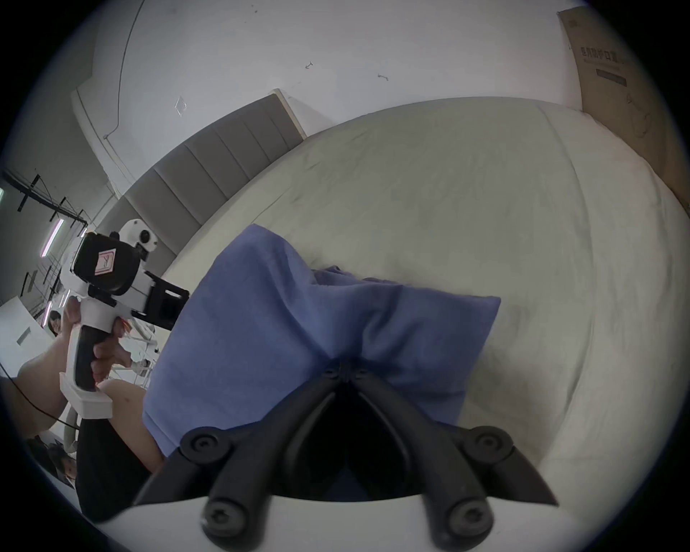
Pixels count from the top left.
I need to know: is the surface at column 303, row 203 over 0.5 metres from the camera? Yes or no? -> no
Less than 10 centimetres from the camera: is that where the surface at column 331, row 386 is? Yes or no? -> yes
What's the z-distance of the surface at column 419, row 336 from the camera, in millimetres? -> 101 millimetres
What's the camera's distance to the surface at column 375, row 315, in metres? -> 0.110 metres
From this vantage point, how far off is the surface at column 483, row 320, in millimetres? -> 93 millimetres
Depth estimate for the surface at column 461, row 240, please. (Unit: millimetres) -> 135 millimetres
